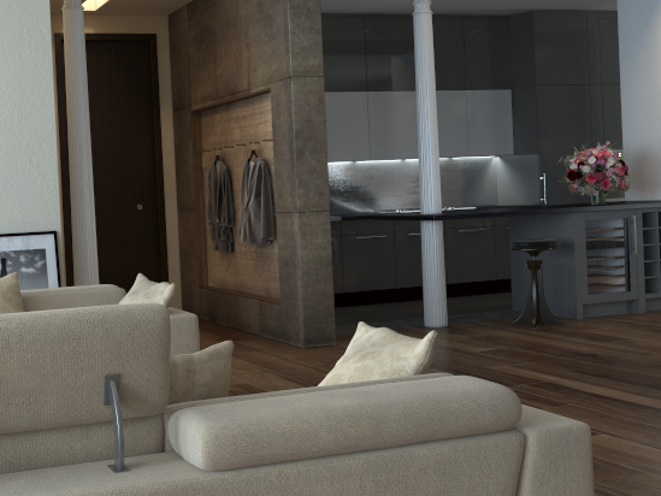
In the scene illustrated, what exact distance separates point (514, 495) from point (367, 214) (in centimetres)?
829

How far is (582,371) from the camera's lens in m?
6.73

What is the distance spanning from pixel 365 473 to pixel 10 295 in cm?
349

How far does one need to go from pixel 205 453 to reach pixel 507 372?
472cm

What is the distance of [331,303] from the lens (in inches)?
319

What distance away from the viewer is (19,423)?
7.48ft

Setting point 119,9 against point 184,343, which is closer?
point 184,343

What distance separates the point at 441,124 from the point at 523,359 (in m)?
4.84

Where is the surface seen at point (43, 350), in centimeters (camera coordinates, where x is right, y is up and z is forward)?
(-61, -22, 225)

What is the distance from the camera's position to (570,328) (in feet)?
28.5

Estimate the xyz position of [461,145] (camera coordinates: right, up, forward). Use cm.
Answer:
(141, 112, 1174)

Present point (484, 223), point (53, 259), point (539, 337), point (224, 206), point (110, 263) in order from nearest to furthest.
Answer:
point (53, 259), point (539, 337), point (224, 206), point (110, 263), point (484, 223)

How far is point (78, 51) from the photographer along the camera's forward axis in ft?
25.0

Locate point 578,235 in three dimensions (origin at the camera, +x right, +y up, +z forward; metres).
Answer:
(2.05, 0.11, 9.16)

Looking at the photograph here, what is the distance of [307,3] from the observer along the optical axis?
7.95 metres

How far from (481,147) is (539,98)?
803 mm

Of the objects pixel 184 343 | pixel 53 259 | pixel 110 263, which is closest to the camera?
pixel 184 343

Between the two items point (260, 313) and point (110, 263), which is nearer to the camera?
point (260, 313)

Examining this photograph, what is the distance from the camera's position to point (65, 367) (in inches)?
89.8

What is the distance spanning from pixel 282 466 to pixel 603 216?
7365 millimetres

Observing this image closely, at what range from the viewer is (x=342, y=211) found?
37.9 ft

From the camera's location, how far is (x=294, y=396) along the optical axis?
2.53 meters

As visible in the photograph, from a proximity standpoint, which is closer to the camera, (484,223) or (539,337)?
(539,337)
